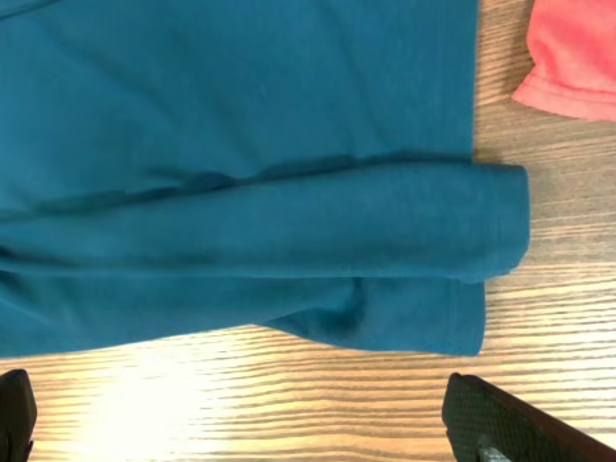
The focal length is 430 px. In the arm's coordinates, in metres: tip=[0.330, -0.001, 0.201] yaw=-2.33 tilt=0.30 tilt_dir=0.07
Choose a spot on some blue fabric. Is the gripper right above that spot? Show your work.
Blue fabric: at (133, 170)
Where the gripper would land: (317, 224)
Gap right in the image ~ -0.139 m
Gap up in the image ~ 0.031 m
Image right, in the arm's axes = (cos(yaw), sin(yaw)) = (cos(-2.33), sin(-2.33)) = (-0.688, -0.725)
Image up, in the arm's axes = (-sin(yaw), cos(yaw)) = (0.725, -0.688)
Move = gap right * image right + gap up * image up = -0.139 * (-0.688, -0.725) + 0.031 * (0.725, -0.688) = (0.118, 0.079) m
Target = tip + move = (0.330, -0.001) + (0.118, 0.079) = (0.448, 0.078) m
Distance to move = sqrt(0.118**2 + 0.079**2) = 0.142 m
Lined up (within 0.02 m)? 0.142 >= 0.02, so no
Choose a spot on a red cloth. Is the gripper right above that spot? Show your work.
Red cloth: at (599, 40)
Where the gripper would land: (317, 224)
Gap right in the image ~ 0.146 m
Gap up in the image ~ 0.109 m
Image right, in the arm's axes = (cos(yaw), sin(yaw)) = (cos(-2.33), sin(-2.33)) = (-0.688, -0.725)
Image up, in the arm's axes = (-sin(yaw), cos(yaw)) = (0.725, -0.688)
Move = gap right * image right + gap up * image up = 0.146 * (-0.688, -0.725) + 0.109 * (0.725, -0.688) = (-0.021, -0.181) m
Target = tip + move = (0.330, -0.001) + (-0.021, -0.181) = (0.309, -0.182) m
Distance to move = sqrt((-0.021)**2 + (-0.181)**2) = 0.182 m
Lined up (within 0.02 m)? 0.182 >= 0.02, so no
